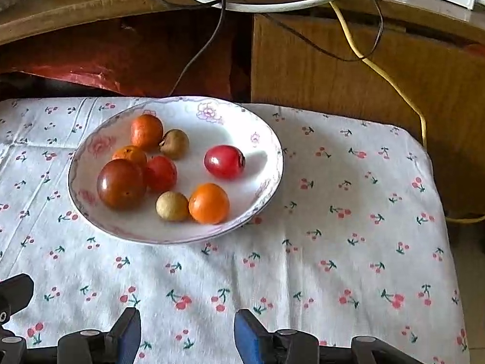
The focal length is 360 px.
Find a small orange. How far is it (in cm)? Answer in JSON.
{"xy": [129, 153], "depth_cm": 30.5}
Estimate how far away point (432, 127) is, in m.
0.331
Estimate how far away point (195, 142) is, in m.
0.340
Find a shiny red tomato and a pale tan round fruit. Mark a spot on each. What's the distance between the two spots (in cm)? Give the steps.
Shiny red tomato: pixel (225, 161), depth ≈ 29.1 cm
Pale tan round fruit: pixel (173, 206), depth ≈ 27.1 cm
Offset across the image ≈ 5.6 cm
Depth offset = 29.1 - 27.1 = 2.0 cm
Total distance = √(offset across the image² + depth offset²) = √(5.6² + 2.0²) = 5.9 cm
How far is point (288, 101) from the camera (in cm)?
35.8
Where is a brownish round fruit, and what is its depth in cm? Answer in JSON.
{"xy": [174, 143], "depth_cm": 31.8}
